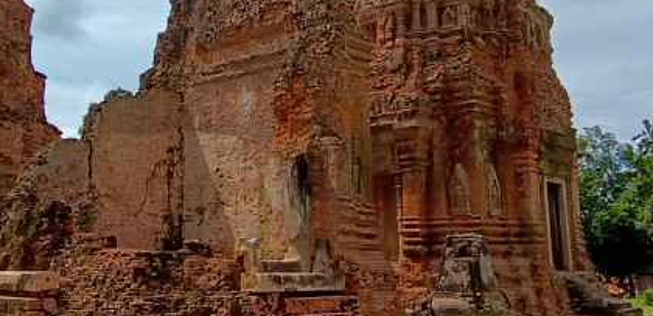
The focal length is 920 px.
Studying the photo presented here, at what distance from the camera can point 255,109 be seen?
16331mm

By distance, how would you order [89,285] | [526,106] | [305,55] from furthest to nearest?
[526,106] → [305,55] → [89,285]

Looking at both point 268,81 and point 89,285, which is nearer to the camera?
point 89,285

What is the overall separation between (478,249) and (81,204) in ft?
25.5

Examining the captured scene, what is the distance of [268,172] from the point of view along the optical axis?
15728 mm

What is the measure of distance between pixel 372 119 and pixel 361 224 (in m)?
3.62

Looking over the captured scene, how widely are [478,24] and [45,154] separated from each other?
876 centimetres

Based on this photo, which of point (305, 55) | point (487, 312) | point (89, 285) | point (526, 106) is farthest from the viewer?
point (526, 106)

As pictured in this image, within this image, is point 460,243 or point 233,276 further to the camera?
point 233,276

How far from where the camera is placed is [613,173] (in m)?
42.0

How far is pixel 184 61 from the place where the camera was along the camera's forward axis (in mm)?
17710

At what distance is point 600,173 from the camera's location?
136 feet

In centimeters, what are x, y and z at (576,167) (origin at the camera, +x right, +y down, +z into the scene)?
(537, 17, 2045)

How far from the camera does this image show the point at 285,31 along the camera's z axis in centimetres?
1612

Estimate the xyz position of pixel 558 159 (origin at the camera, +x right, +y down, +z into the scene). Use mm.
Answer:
(4766, -1, 19457)

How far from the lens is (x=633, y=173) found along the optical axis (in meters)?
42.1

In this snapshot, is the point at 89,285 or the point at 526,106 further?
the point at 526,106

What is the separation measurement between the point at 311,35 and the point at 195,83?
3.14m

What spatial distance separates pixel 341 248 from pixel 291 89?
2697 mm

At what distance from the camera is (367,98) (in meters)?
17.2

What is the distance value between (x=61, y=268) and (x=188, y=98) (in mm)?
5028

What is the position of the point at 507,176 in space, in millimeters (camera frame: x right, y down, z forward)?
(3474, 332, 18176)

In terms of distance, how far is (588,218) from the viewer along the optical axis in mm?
37387
